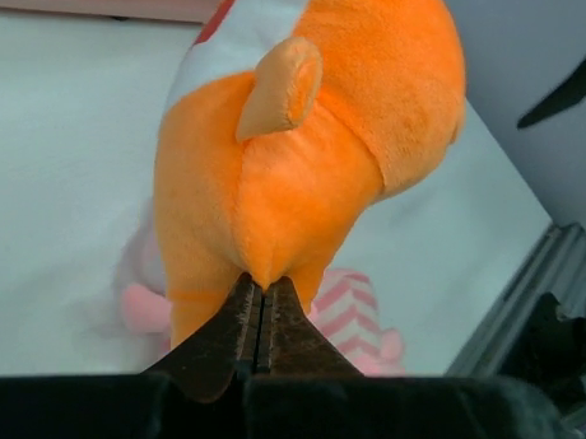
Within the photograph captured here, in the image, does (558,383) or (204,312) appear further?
(558,383)

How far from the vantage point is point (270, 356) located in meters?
0.083

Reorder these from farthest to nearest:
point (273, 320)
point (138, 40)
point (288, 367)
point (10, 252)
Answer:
point (138, 40) → point (10, 252) → point (273, 320) → point (288, 367)

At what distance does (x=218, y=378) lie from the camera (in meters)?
0.072

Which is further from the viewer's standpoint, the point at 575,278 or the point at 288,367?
the point at 575,278

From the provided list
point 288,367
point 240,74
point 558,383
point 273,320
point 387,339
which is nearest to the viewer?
point 288,367

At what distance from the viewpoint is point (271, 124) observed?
0.127 m

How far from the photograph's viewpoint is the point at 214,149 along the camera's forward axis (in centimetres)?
13.9

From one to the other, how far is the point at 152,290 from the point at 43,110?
0.172 m

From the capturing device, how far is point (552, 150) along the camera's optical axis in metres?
0.780

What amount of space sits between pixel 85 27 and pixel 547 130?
2.186 feet

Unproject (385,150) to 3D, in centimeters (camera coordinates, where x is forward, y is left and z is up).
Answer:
(15.1, -2.8, 2.1)

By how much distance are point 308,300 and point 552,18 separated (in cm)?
72.7

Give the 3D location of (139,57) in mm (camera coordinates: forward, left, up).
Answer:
(456, 141, 148)

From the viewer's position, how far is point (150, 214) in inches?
15.68

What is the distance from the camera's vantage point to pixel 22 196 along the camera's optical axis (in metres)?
0.348

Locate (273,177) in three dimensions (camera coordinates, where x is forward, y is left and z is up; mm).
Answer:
(136, 5, 11)

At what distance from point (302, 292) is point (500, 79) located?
29.48 inches

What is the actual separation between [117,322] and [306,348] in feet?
0.971

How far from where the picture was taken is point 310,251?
0.472 ft

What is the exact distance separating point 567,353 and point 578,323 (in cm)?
3.5

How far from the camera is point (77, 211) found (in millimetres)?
366

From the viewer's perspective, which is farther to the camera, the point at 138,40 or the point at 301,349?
the point at 138,40
